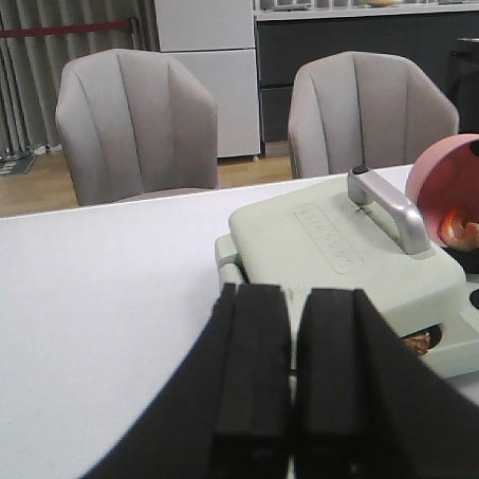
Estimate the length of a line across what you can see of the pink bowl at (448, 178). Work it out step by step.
Actual size ≈ 9.4 cm
Opposite edges: (445, 138), (474, 222)
Size in the image = √((474 − 445)² + (222 − 138)²) = 89 px
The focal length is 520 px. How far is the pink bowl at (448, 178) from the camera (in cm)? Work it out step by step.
Depth = focal length × actual size / size in the image = 520 × 9.4 / 89 = 54.9 cm
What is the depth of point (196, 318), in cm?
57.2
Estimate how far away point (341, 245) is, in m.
0.477
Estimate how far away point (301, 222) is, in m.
0.531
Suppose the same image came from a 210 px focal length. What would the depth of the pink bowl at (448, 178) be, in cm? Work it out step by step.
Depth = focal length × actual size / size in the image = 210 × 9.4 / 89 = 22.2 cm
